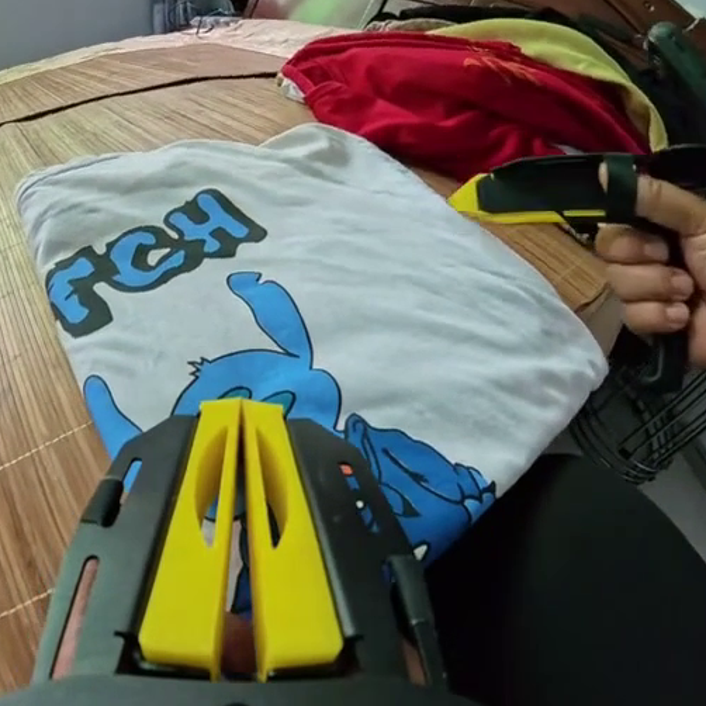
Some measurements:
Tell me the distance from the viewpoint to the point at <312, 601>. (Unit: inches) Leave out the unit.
2.5
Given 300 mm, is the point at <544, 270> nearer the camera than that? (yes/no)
No.
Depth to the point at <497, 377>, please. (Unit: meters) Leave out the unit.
0.250
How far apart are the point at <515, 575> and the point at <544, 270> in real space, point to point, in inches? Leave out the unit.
12.9
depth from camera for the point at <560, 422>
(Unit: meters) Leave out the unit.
0.249
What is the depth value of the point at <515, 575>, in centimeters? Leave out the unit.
19.5
